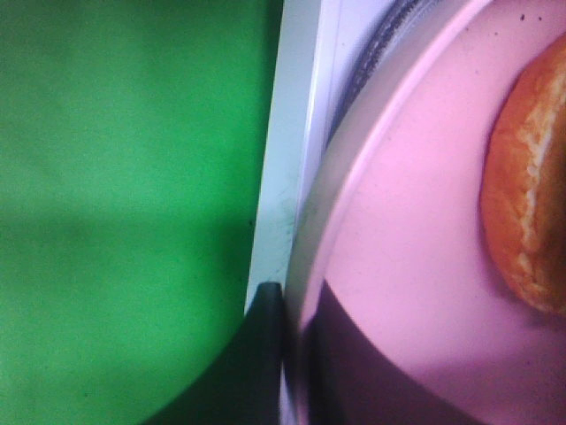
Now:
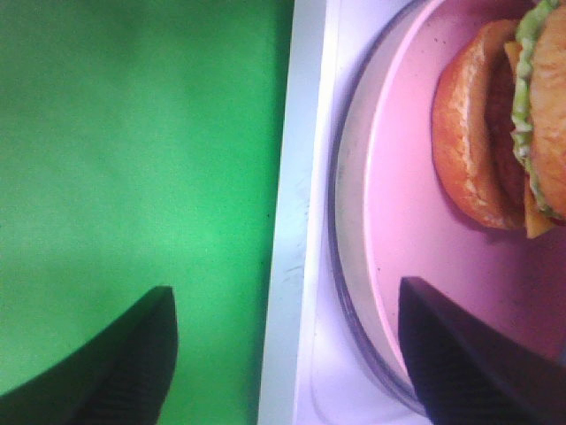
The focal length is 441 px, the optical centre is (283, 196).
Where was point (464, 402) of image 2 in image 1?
on the gripper
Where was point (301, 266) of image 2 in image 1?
hidden
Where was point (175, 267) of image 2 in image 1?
[125, 284]
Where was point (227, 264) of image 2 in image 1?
[192, 279]
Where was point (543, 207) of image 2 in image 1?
out of view
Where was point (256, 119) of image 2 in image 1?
[237, 107]
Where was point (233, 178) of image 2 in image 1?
[204, 177]
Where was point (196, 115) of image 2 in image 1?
[159, 99]
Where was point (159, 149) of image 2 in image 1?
[108, 140]
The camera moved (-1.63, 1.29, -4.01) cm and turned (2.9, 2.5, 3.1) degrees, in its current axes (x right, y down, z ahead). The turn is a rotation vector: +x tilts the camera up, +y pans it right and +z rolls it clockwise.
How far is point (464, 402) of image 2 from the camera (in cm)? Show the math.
Same point in image 1: it moves with the camera, so can't triangulate
Depth by eye: about 8.9 cm
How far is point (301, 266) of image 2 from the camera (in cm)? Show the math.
Same point in image 1: hidden, so can't triangulate
Depth by eye: about 20.0 cm
